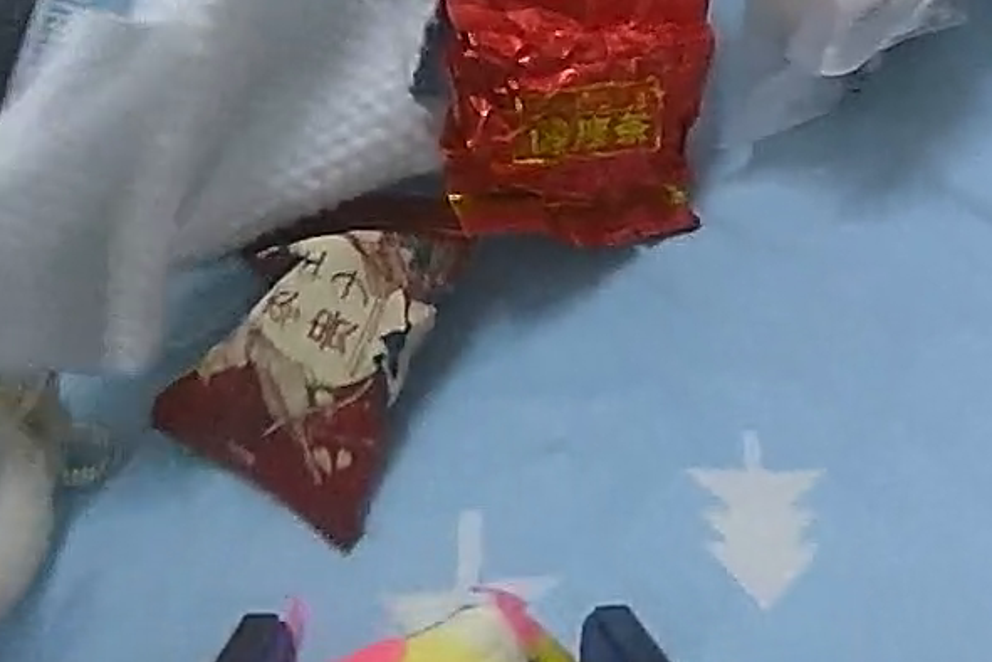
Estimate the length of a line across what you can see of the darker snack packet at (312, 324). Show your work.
True size: about 5.3 cm
Edge pixels: (251, 485), (348, 233)
Size in pixels = sqrt((348 - 251)^2 + (485 - 233)^2) = 270 px
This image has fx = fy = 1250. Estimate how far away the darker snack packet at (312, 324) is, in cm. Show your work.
Depth = focal length * true size / size in pixels = 1250 * 5.3 / 270 = 24.5 cm
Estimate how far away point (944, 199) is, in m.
0.234
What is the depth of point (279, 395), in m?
0.236
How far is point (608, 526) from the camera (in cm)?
21.9
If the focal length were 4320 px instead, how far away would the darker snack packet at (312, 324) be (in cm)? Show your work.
Depth = focal length * true size / size in pixels = 4320 * 5.3 / 270 = 84.8 cm
